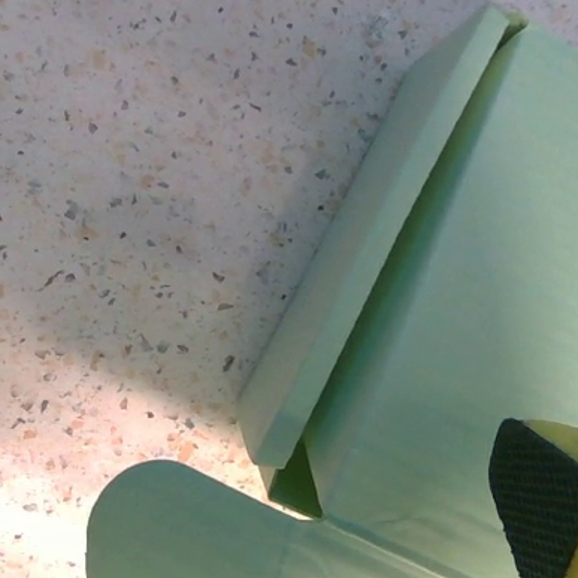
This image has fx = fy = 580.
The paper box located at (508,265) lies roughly 2.5in from the fingertips.
